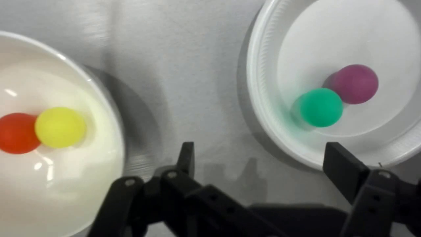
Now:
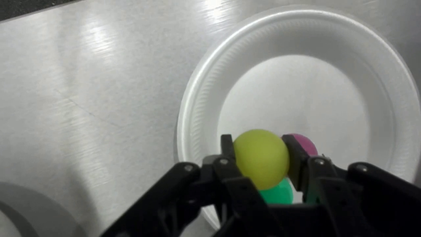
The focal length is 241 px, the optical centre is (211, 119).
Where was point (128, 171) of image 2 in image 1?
[196, 76]
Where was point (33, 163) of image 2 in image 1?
[119, 57]
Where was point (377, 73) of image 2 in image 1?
out of view
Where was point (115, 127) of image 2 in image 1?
[190, 35]
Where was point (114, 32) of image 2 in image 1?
out of view
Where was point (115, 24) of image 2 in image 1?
out of view
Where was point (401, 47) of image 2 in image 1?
out of view
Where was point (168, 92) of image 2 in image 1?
[242, 9]
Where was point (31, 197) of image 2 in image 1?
[116, 86]
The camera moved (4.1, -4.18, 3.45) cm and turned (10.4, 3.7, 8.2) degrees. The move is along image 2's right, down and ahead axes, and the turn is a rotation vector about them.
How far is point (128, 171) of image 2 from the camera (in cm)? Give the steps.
In image 1: (196, 76)
Lens distortion: small
Corrected for the turn = (196, 76) rotated by (-10.4, -3.7, -8.2) degrees = (178, 124)
Shift in x = 178 − 128 = 50 px
Pixels from centre = 178 − 211 = -33 px
Depth = (focal length × move right − pixels from centre × move ahead) ÷ shift = (241 × 4.1 − (-33) × 3.45) ÷ 50 = (988.1 − (-113.85)) ÷ 50 = 1101.95 ÷ 50 = 22.0 cm
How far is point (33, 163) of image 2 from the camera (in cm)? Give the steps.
In image 1: (119, 57)
Lens distortion: small
Corrected for the turn = (119, 57) rotated by (-10.4, -3.7, -8.2) degrees = (98, 116)
Shift in x = 98 − 33 = 65 px
Pixels from centre = 98 − 211 = -113 px
Depth = (focal length × move right − pixels from centre × move ahead) ÷ shift = (241 × 4.1 − (-113) × 3.45) ÷ 65 = (988.1 − (-389.85)) ÷ 65 = 1377.95 ÷ 65 = 21.2 cm
